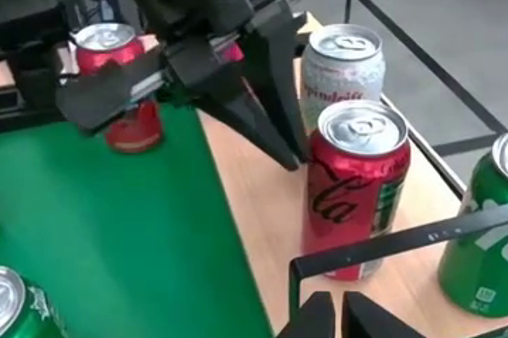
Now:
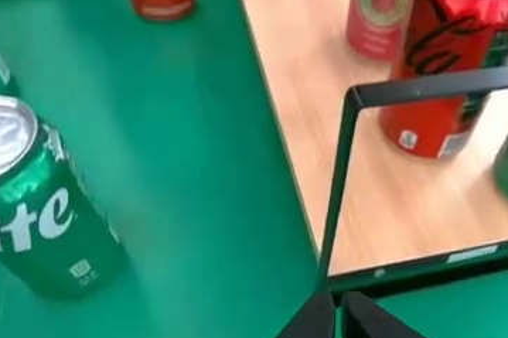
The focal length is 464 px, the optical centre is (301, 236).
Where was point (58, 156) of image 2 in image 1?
[44, 314]
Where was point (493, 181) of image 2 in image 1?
[439, 287]
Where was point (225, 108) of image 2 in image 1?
[195, 231]
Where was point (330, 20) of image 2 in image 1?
hidden
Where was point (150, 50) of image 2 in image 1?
[123, 180]
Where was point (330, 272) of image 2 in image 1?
out of view
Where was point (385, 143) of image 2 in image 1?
hidden
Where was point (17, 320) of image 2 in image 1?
out of view
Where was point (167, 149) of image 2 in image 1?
[143, 275]
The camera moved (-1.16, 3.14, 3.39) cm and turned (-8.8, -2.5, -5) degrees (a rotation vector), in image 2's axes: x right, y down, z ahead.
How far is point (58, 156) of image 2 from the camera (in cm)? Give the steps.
Match in image 1: (44, 314)
Lens distortion: small
Corrected for the turn = (44, 314) rotated by (8.8, 2.5, 5) degrees = (70, 220)
Disparity in y = 220 - 156 = 64 px
Pixels from centre = 220 - 236 = -16 px
Depth = (focal length × move down - pixels from centre × move ahead) / disparity = (464 × 3.14 - (-16) × 3.39) / 64 = (1456.96 - (-54.24)) / 64 = 1511.2 / 64 = 23.6 cm
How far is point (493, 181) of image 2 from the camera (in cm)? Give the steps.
Match in image 1: (439, 287)
Lens distortion: small
Corrected for the turn = (439, 287) rotated by (8.8, 2.5, 5) degrees = (458, 229)
Disparity in y = 229 - 181 = 48 px
Pixels from centre = 229 - 236 = -7 px
Depth = (focal length × move down - pixels from centre × move ahead) / disparity = (464 × 3.14 - (-7) × 3.39) / 48 = (1456.96 - (-23.73)) / 48 = 1480.69 / 48 = 30.8 cm
